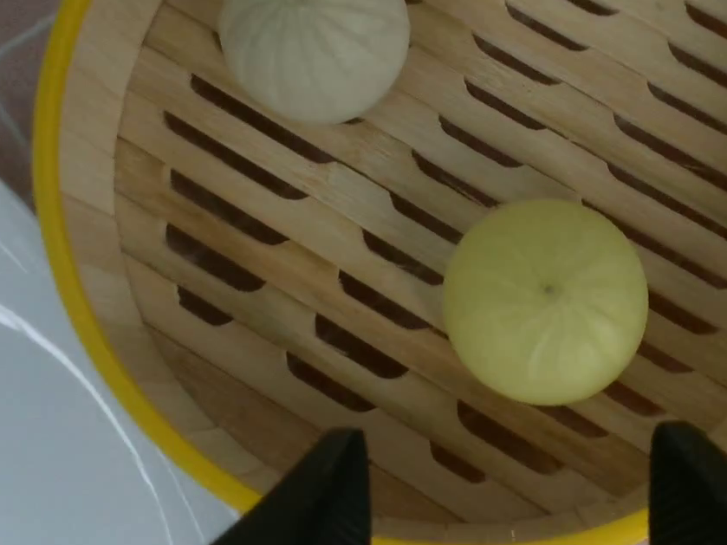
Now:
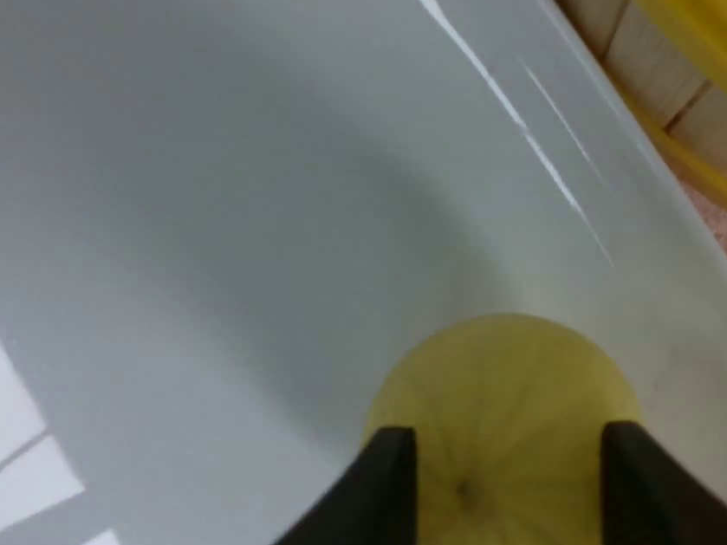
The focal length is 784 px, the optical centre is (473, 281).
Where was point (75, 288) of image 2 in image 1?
out of view
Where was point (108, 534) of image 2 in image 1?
out of view
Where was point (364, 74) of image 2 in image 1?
[44, 385]
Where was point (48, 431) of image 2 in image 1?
out of view
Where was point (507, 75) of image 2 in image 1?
hidden
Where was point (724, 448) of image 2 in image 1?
out of view
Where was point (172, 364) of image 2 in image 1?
out of view
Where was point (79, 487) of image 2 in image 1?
out of view
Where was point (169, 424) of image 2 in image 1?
out of view
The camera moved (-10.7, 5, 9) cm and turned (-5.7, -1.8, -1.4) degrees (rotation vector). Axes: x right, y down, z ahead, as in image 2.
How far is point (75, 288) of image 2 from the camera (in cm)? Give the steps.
In image 1: out of view, so can't triangulate
Depth by eye: about 17.9 cm
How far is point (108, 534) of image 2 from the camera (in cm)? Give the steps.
In image 1: out of view, so can't triangulate
Depth by eye: about 17.7 cm
